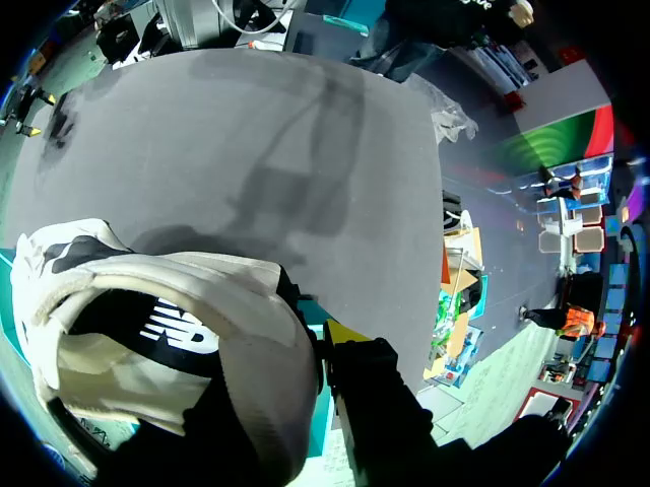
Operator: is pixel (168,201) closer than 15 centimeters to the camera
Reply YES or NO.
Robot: NO
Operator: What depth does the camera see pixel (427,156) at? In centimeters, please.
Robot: approx. 49.2 centimeters
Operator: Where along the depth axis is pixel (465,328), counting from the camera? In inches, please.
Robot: approx. 46.9 inches
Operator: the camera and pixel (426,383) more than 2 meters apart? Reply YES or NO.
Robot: NO
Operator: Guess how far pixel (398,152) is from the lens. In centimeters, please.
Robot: approx. 46.5 centimeters
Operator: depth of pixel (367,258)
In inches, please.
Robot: approx. 17.0 inches
